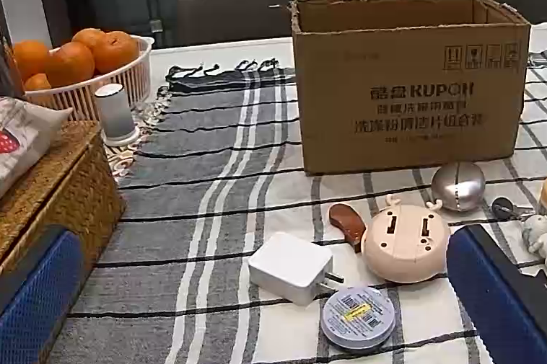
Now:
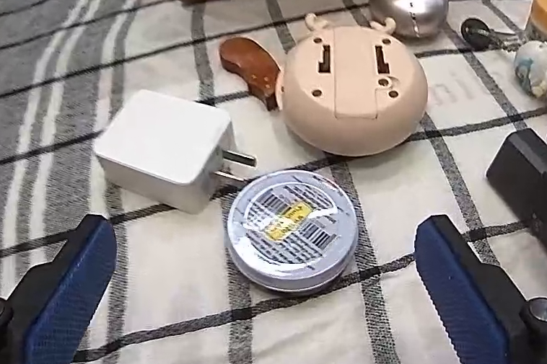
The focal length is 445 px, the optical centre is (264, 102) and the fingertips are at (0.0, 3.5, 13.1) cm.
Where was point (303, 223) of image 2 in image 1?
[364, 313]
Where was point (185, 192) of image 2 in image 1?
[300, 293]
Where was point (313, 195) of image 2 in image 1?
[373, 300]
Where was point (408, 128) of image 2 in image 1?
[435, 270]
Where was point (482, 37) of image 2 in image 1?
[504, 212]
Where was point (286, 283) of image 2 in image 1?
[351, 343]
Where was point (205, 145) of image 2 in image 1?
[315, 267]
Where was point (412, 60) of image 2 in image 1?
[444, 229]
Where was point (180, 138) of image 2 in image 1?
[300, 262]
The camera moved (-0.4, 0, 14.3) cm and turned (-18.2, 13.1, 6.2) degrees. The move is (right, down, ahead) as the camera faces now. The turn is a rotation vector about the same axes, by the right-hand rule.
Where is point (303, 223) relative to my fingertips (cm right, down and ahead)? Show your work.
In image 1: (364, 313)
Lens distortion: too large to triangulate
Depth ≈ 15.9 cm
Right of the camera ≈ 1.4 cm
Down from the camera ≈ 4.5 cm
Offset = (right, down, depth) − fingertips = (1.4, 4.5, 15.9) − (0.0, 3.5, 13.1) = (1.4, 1.0, 2.8) cm
Between the fingers? no
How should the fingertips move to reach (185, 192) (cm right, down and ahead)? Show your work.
In image 1: (300, 293)
Lens distortion: too large to triangulate
Depth ≈ 17.5 cm
Right of the camera ≈ -3.2 cm
Down from the camera ≈ 3.7 cm
Offset = (right, down, depth) − fingertips = (-3.2, 3.7, 17.5) − (0.0, 3.5, 13.1) = (-3.2, 0.2, 4.4) cm
Between the fingers? no
